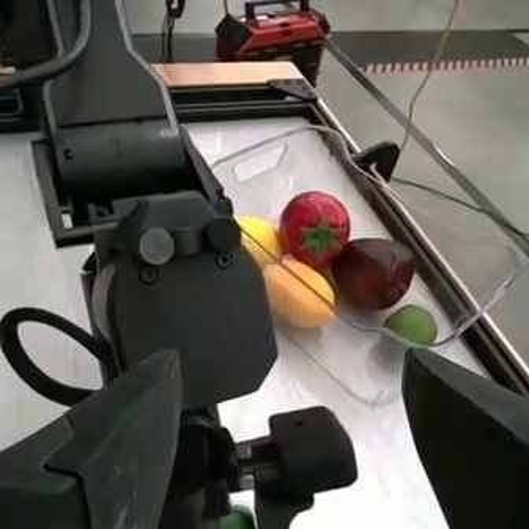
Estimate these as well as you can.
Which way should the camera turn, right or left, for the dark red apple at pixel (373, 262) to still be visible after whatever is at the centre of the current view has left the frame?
Right.

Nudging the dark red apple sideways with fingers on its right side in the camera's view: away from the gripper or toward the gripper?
Toward the gripper.

